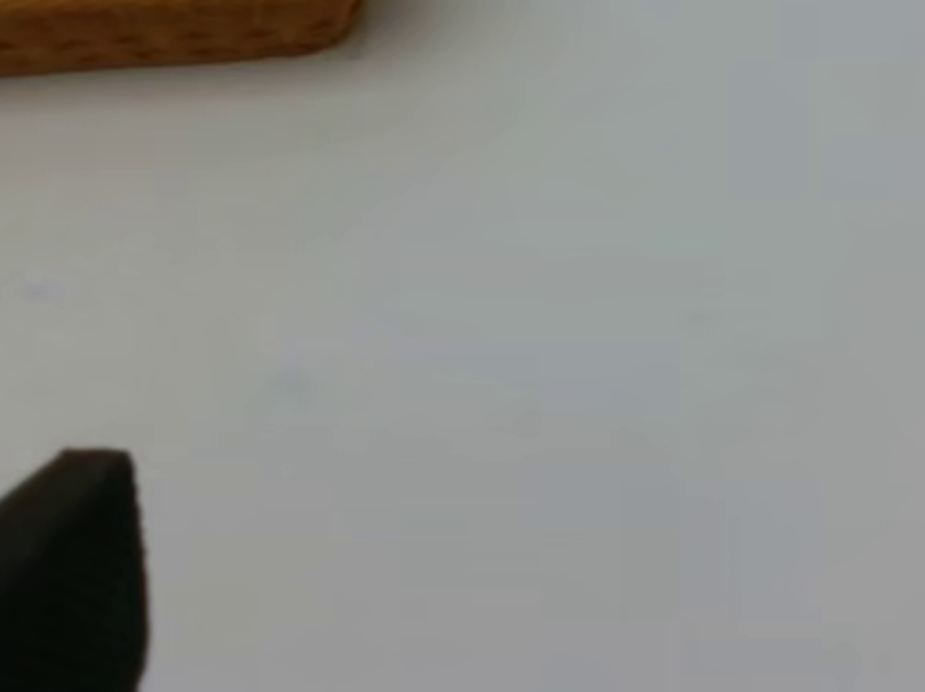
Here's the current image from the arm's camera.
[request] Should you shift left or right to be lined up with the tan basket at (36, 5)? Answer in JSON.
[reply] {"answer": "left"}
[request] From the fingertips, how far forward (along the gripper axis) is the tan basket? Measure in centimeters. Answer in JSON.
[reply] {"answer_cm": 36.5}
